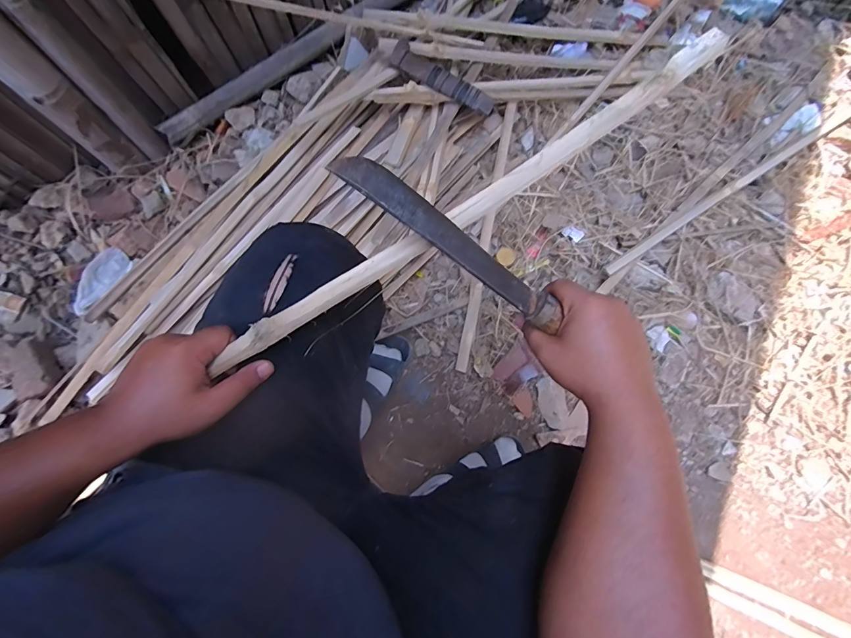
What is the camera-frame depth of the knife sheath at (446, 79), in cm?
82.7
